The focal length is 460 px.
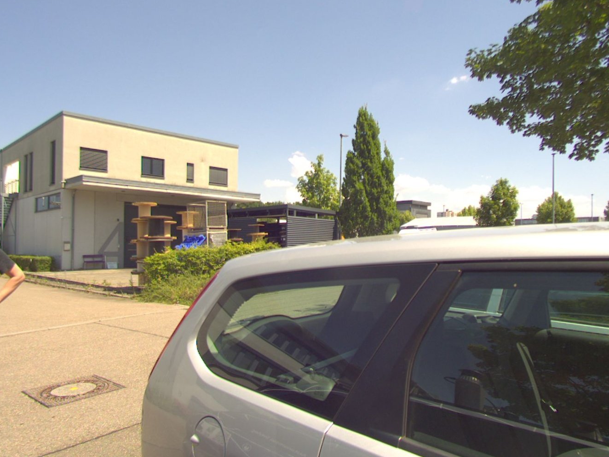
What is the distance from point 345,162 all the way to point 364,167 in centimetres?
136

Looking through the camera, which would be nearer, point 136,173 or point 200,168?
point 136,173

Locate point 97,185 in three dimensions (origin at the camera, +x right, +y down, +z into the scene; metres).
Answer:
(-11.40, -2.31, 25.26)

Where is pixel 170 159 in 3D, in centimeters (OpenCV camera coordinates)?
(-924, -456, 3163)

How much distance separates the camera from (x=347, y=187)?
2754cm

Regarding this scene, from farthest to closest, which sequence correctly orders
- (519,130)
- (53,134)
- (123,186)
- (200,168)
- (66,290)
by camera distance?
(200,168) > (53,134) > (123,186) > (66,290) > (519,130)

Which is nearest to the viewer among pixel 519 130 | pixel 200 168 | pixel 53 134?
pixel 519 130

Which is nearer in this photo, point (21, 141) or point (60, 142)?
point (60, 142)

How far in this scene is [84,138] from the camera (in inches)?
1091

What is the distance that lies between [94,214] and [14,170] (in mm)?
15817

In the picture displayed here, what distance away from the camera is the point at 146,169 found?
101 feet

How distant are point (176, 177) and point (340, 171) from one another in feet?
37.4

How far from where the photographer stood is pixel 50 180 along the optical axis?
94.0ft

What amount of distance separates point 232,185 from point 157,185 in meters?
8.24

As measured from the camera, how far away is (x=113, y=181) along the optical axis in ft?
84.8

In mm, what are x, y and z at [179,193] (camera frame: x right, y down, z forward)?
(-7853, -2093, 28754)

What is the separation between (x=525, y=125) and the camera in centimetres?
1059

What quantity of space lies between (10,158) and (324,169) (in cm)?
2462

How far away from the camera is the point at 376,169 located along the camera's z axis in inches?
1054

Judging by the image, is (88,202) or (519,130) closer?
(519,130)

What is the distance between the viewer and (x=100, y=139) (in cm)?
2841

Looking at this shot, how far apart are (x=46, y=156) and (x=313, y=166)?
58.7ft

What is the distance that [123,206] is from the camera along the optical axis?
29373 mm
